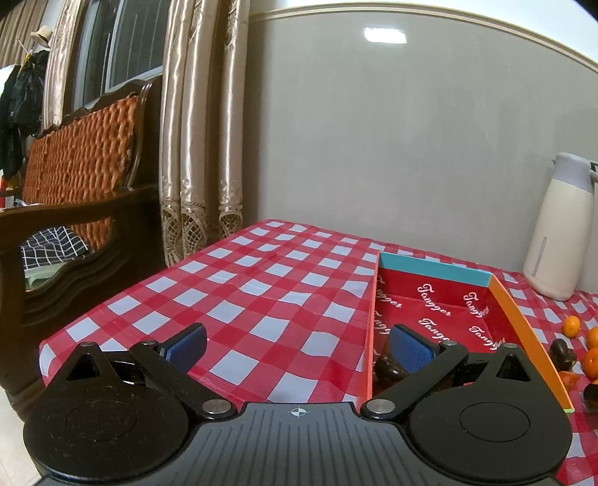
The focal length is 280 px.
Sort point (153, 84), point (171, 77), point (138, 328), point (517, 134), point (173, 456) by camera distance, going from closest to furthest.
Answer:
point (173, 456) → point (138, 328) → point (517, 134) → point (171, 77) → point (153, 84)

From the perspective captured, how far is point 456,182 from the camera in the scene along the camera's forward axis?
49.5cm

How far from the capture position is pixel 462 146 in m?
0.465

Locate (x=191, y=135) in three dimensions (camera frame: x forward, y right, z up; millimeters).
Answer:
(538, -234, 269)

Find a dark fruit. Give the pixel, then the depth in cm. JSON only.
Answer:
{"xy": [388, 370], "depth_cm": 18.9}

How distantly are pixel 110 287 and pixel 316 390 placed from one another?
2.064 ft

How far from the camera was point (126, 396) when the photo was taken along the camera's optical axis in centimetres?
5.7

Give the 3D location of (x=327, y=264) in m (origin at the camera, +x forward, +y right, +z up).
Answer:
(0.434, 0.044, -0.010)

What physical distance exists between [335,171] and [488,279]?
1.316 ft

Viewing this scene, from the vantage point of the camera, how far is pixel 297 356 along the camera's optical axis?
0.804 feet

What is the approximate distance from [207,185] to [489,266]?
666mm

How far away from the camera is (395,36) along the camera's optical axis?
1.417 ft

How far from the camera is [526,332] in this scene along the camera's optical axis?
202 millimetres

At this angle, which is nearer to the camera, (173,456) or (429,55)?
(173,456)

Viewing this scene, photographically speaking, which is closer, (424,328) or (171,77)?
(424,328)

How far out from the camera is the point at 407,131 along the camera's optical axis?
0.504 metres

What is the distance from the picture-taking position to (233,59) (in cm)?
50.7

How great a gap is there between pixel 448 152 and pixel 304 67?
1.221 ft
